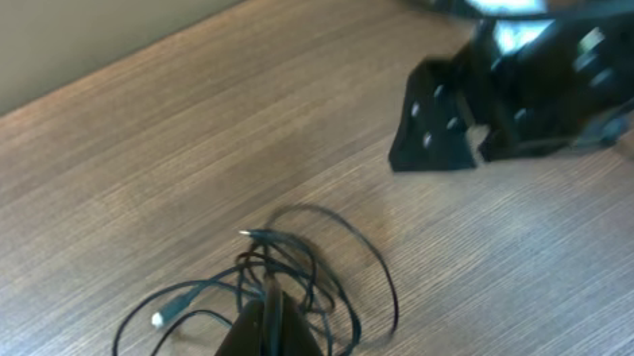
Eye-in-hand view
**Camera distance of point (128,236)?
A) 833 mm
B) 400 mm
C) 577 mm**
B) 400 mm

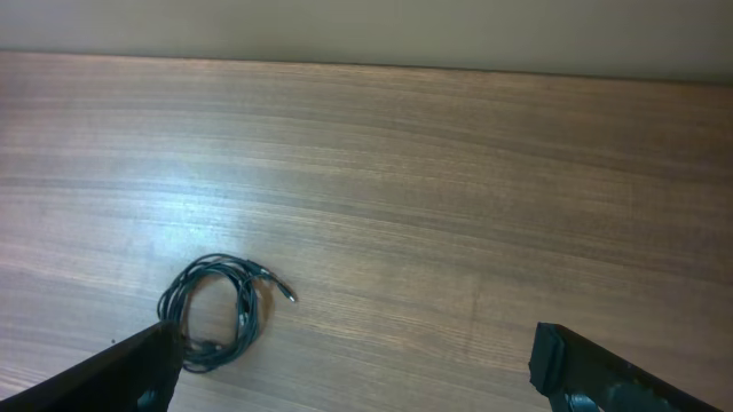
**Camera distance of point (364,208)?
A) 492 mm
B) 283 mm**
A) 492 mm

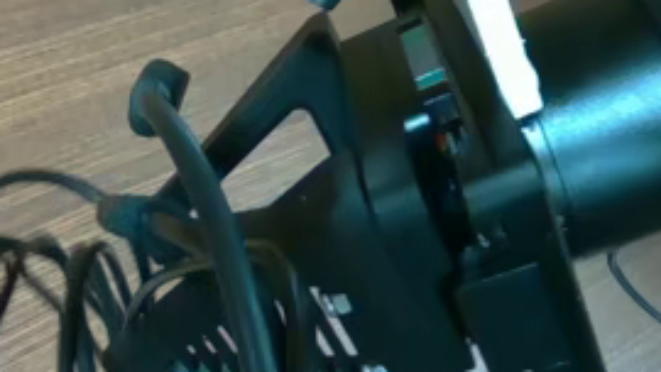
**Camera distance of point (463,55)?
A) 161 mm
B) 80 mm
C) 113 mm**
A) 161 mm

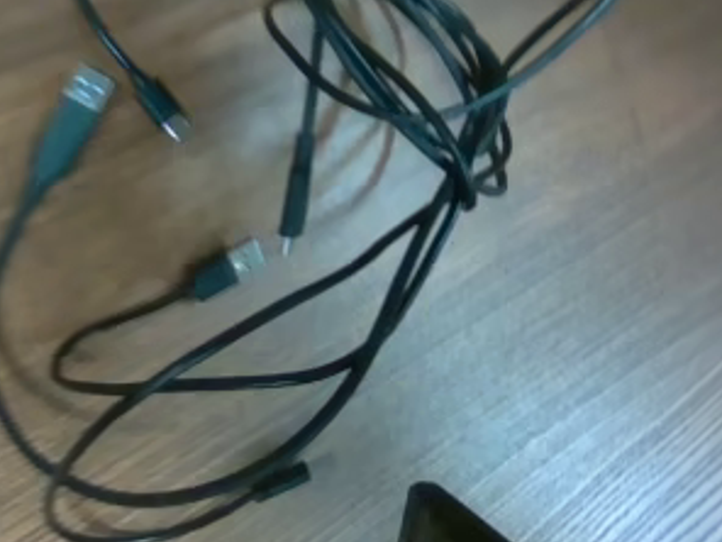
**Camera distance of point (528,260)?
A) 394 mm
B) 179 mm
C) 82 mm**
A) 394 mm

